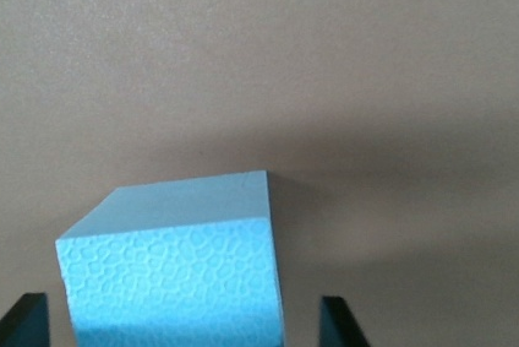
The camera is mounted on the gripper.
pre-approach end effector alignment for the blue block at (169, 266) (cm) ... left by 0, up by 3
